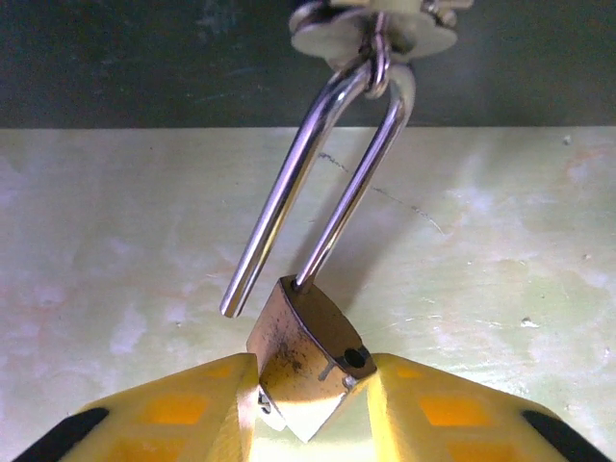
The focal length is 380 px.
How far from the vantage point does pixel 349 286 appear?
0.110 metres

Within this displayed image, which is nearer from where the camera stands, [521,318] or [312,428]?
[312,428]

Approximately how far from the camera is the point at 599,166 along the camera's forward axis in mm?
113

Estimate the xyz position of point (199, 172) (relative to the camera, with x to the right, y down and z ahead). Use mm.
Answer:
(-31, -17, 108)

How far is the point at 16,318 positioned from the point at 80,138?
0.054 m

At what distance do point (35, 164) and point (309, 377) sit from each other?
0.315 ft

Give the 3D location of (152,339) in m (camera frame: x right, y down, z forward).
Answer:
(-0.044, 0.031, 0.108)

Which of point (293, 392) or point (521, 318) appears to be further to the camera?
point (521, 318)

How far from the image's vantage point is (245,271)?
0.267ft

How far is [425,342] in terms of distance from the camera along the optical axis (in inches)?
4.36

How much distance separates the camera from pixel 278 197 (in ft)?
0.232

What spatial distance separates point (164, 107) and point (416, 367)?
0.088m

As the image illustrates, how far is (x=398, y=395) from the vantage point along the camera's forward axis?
70mm

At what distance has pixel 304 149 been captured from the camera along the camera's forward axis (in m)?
0.065

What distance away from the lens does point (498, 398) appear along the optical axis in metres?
0.067

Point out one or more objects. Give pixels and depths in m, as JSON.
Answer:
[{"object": "shackle", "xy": [292, 192], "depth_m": 0.070}, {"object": "padlock", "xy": [306, 358], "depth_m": 0.082}, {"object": "hasp", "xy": [371, 24], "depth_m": 0.058}]

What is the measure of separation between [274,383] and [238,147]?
64mm

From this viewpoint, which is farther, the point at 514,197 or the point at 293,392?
the point at 514,197
